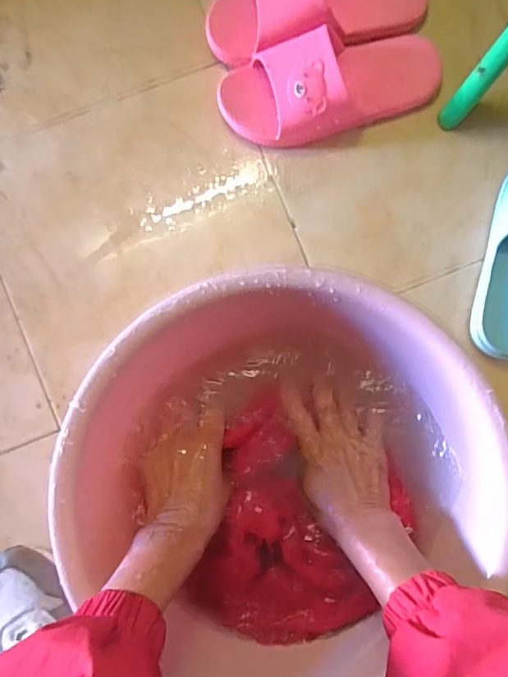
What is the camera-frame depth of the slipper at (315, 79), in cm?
48.8
